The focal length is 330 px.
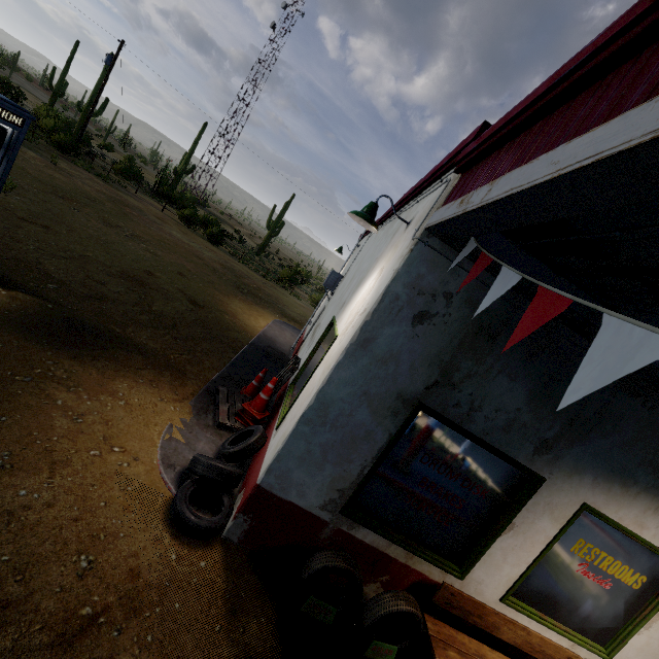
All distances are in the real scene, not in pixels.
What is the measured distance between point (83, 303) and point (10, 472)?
439cm

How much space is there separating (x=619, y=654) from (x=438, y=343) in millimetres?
4772

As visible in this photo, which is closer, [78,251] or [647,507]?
[647,507]

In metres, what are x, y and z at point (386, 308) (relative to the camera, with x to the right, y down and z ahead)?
(0.58, -0.21, 3.32)

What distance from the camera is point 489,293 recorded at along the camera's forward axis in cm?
208

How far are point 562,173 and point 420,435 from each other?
2.94 m

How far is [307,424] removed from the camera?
355 centimetres

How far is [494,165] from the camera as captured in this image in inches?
90.3

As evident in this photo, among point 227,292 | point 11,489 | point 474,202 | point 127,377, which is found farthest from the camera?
point 227,292

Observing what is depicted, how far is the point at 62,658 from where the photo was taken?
2.25 metres

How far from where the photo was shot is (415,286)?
3281mm

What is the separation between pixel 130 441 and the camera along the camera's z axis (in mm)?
4227

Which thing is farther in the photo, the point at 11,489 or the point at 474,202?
the point at 11,489

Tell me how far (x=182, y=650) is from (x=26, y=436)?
2.64m

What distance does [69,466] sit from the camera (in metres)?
3.45

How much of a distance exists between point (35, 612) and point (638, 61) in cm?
466

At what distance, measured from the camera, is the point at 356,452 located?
3613 mm

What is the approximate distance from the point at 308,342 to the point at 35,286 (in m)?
5.45

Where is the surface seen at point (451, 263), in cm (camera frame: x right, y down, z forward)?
(120, -65, 324)

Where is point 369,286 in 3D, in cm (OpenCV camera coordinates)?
(51, -55, 425)

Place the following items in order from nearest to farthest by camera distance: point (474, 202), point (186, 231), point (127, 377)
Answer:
point (474, 202), point (127, 377), point (186, 231)

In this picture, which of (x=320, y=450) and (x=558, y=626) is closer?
(x=320, y=450)

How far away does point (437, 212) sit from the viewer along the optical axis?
3029 millimetres
